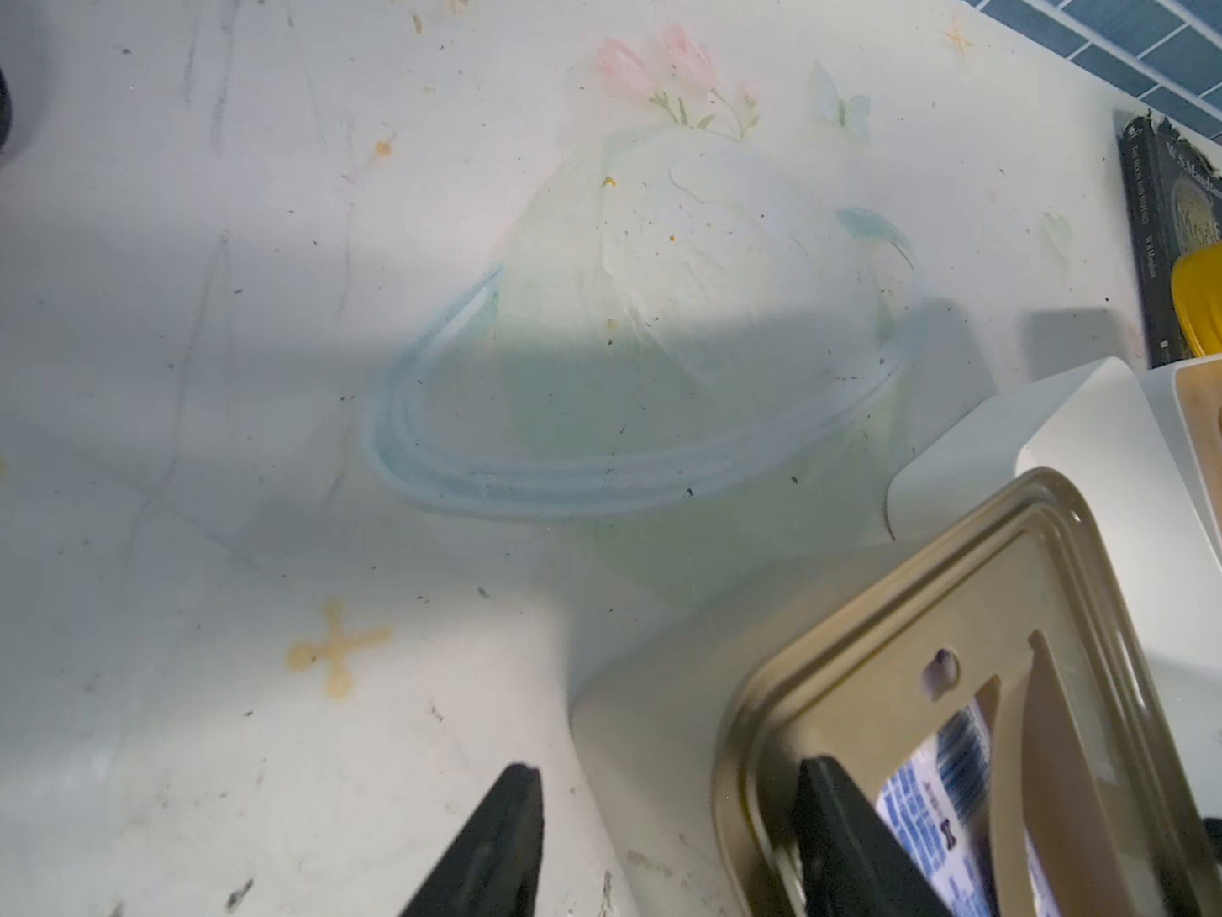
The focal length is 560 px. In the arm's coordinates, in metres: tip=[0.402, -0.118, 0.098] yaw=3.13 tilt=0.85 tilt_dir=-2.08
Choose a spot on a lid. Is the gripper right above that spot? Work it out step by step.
Lid: at (1004, 599)
Going straight down, the gripper lands at: (670, 769)
Offset right in the image ≈ 0.077 m
Offset up in the image ≈ 0.025 m
Image right, in the arm's axes = (cos(yaw), sin(yaw)) = (cos(3.13), sin(3.13)) = (-1.000, 0.012)
Image up, in the arm's axes = (-sin(yaw), cos(yaw)) = (-0.012, -1.000)
Move = offset right * image right + offset up * image up = 0.077 * (-1.000, 0.012) + 0.025 * (-0.012, -1.000) = (-0.077, -0.024) m
Goal = tip + move = (0.402, -0.118) + (-0.077, -0.024) = (0.325, -0.142) m
Length of the move = sqrt((-0.077)^2 + (-0.024)^2) = 0.081 m
Lined up (within 0.02 m)? 0.081 >= 0.02, so no
